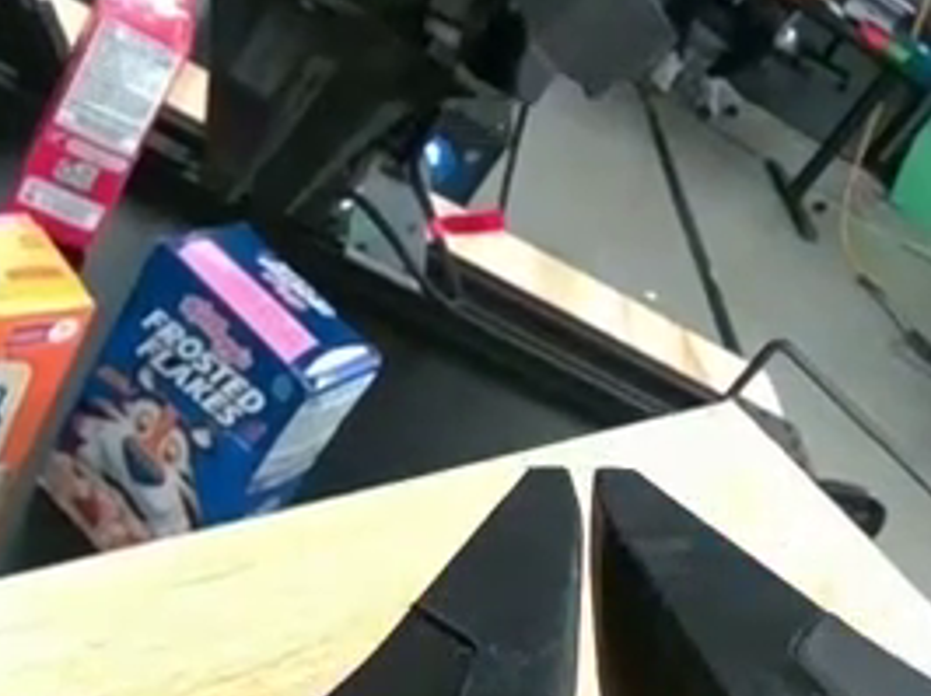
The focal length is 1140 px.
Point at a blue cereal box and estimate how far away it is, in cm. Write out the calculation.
Pixel: (236, 372)
Opposite edges: (108, 340), (302, 478)
Size in the image = √((302 − 108)² + (478 − 340)²) = 238 px
Real size ≈ 8.1 cm
Depth = focal length × real size ÷ size in the image = 1140 × 8.1 ÷ 238 = 38.8 cm
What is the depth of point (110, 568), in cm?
22.8
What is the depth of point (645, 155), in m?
4.14
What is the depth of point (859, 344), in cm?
378.9
